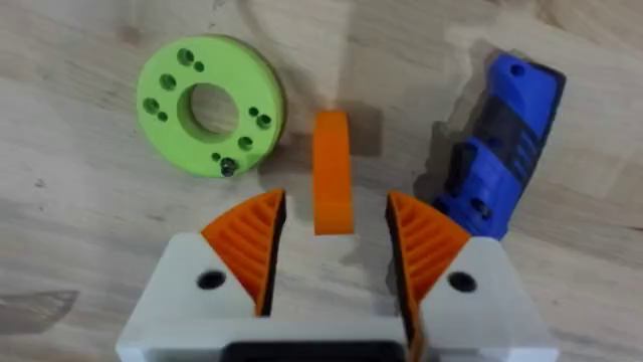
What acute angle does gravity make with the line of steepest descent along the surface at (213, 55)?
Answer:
87°.
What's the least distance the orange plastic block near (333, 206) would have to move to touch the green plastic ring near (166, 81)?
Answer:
21 mm.
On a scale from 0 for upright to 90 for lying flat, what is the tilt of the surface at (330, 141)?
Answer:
18°.
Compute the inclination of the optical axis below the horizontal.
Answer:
64°.
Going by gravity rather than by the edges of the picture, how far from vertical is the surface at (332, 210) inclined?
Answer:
60°.
